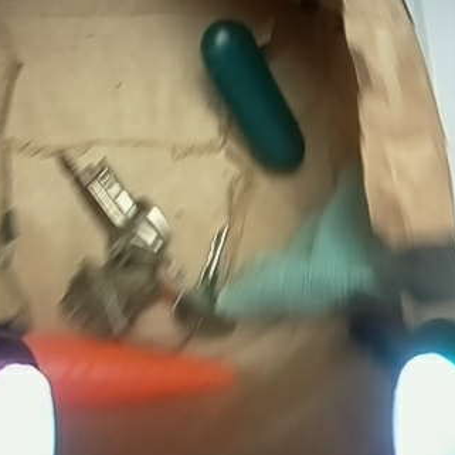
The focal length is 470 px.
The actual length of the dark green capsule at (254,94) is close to 7.4 cm.
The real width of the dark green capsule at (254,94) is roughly 2.4 cm.
